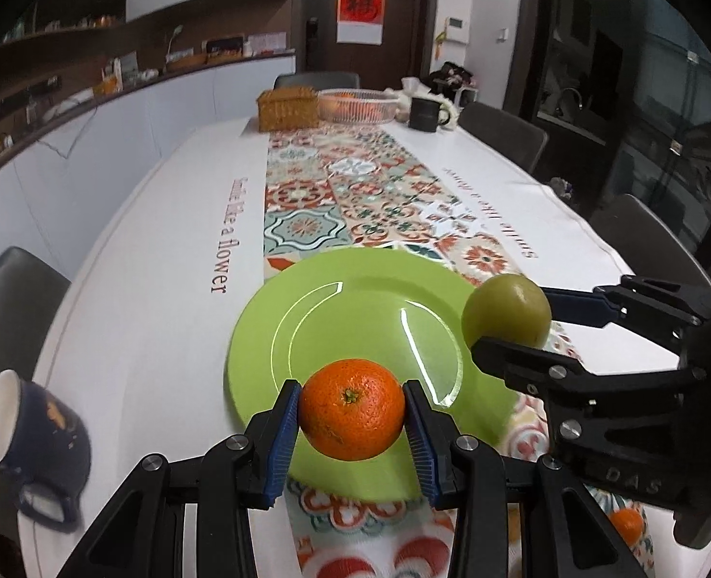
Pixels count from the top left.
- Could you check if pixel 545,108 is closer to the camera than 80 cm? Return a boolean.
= false
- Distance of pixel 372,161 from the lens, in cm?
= 51.9
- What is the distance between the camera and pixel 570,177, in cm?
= 188.2
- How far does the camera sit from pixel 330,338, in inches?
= 9.1
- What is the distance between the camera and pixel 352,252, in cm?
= 28.4
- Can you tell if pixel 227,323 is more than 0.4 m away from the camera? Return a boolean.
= false
